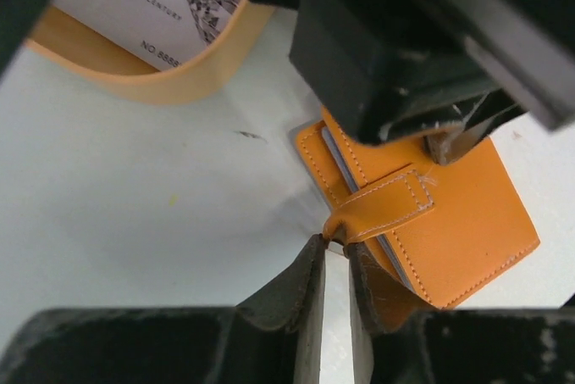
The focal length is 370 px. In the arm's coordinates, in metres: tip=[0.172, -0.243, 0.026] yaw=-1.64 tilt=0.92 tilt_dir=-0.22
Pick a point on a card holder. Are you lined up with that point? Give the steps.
Card holder: at (436, 217)
Spot straight below the gripper: (328, 237)
Gap right in the image: about 0.043 m
Gap up in the image: about 0.009 m
Image right, in the arm's axes = (cos(yaw), sin(yaw)) = (cos(-1.64), sin(-1.64)) = (-0.069, -0.998)
Image up, in the arm's axes = (-sin(yaw), cos(yaw)) = (0.998, -0.069)
Move = gap right * image right + gap up * image up = 0.043 * (-0.069, -0.998) + 0.009 * (0.998, -0.069) = (0.006, -0.044) m
New position = tip + move = (0.172, -0.243) + (0.006, -0.044) = (0.178, -0.287) m
Distance to move = sqrt(0.006^2 + (-0.044)^2) = 0.044 m
Lined up (within 0.02 m)? 0.044 >= 0.02, so no
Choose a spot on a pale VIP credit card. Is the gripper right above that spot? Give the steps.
Pale VIP credit card: at (164, 25)
Spot straight below the gripper: (328, 237)
Gap right in the image: about -0.068 m
Gap up in the image: about 0.085 m
Image right, in the arm's axes = (cos(yaw), sin(yaw)) = (cos(-1.64), sin(-1.64)) = (-0.069, -0.998)
Image up, in the arm's axes = (-sin(yaw), cos(yaw)) = (0.998, -0.069)
Move = gap right * image right + gap up * image up = -0.068 * (-0.069, -0.998) + 0.085 * (0.998, -0.069) = (0.090, 0.062) m
New position = tip + move = (0.172, -0.243) + (0.090, 0.062) = (0.262, -0.181) m
Distance to move = sqrt(0.090^2 + 0.062^2) = 0.109 m
Lined up (within 0.02 m)? 0.109 >= 0.02, so no
